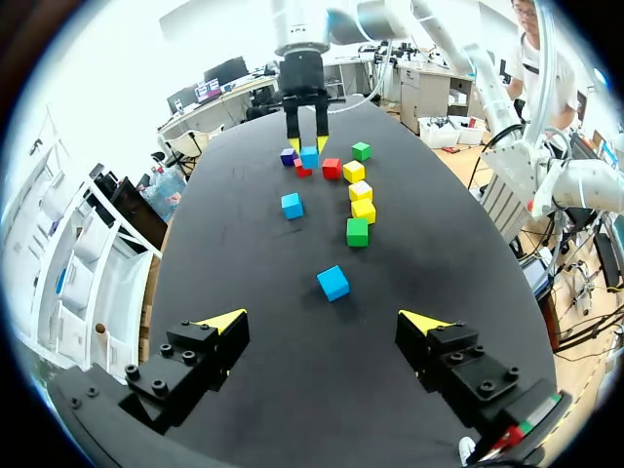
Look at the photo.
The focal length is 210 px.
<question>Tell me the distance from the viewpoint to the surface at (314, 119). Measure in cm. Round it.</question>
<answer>Around 61 centimetres.</answer>
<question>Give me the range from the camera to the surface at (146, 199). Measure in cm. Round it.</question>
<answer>Roughly 145 centimetres from the viewpoint.</answer>
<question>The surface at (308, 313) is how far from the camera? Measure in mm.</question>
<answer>Roughly 259 millimetres from the viewpoint.</answer>
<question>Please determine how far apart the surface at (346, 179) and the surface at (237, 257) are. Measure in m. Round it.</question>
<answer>Somewhere around 0.26 metres.</answer>
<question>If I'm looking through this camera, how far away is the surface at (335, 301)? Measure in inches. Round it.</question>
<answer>Estimated at 10 inches.</answer>
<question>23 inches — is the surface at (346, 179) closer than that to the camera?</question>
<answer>yes</answer>
